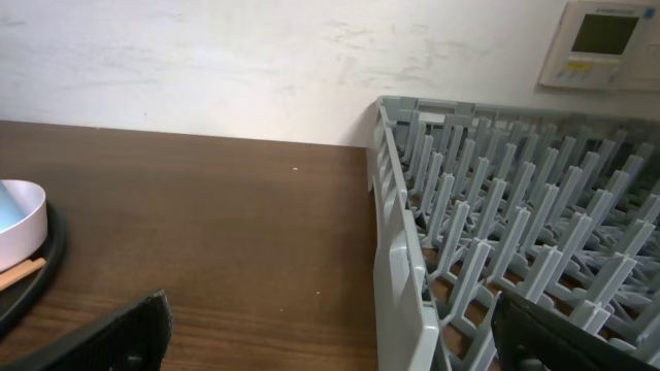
Given the gripper's current pointing direction, how far ahead of the fingertips is the shallow black tray located at (19, 297)? Give it in centimeters.
Something like 14.2 cm.

In this picture, the shallow black tray located at (19, 297) is left of the gripper or right?
Left, no doubt.

Would the hand remain short of the small white dish located at (24, 235) following a 10 cm forward move along its axis?
Yes.

Relative to where the hand is now, is the small white dish located at (24, 235) left or right?
Looks like left.

